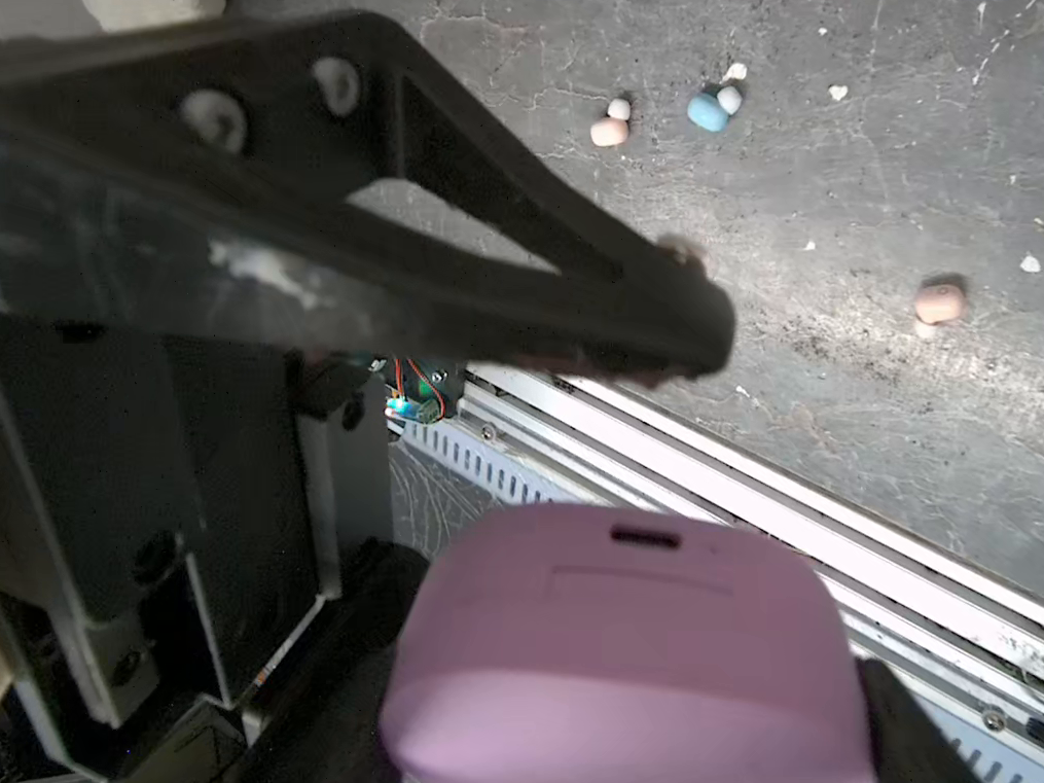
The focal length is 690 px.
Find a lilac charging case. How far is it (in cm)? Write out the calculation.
Pixel: (622, 693)
Opposite edges: (398, 646), (864, 713)
Size in the image = sqrt((864 - 398)^2 + (713 - 646)^2) = 471 px
Physical size ≈ 5.3 cm
Depth = focal length * physical size / size in the image = 690 * 5.3 / 471 = 7.8 cm
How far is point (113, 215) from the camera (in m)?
0.07
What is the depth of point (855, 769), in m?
0.08
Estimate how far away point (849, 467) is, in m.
0.38
